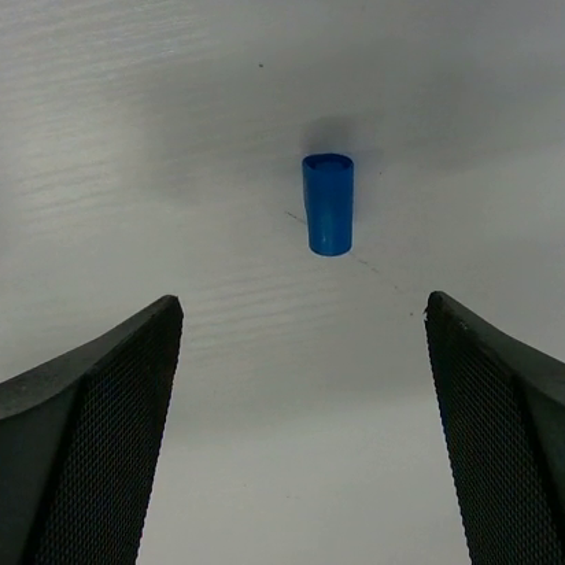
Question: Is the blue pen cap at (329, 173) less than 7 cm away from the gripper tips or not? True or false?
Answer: True

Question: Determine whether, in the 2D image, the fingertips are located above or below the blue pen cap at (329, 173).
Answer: Below

